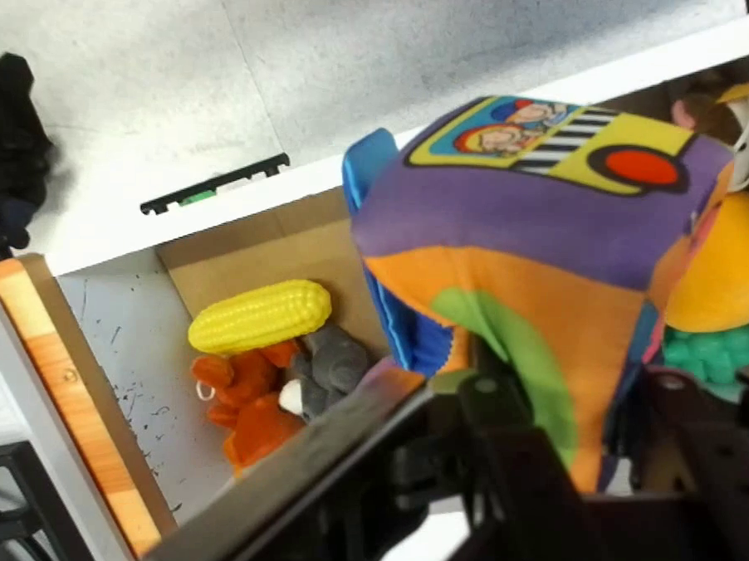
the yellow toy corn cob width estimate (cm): 3.2
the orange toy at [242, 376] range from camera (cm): 34.6
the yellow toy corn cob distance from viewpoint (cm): 33.2
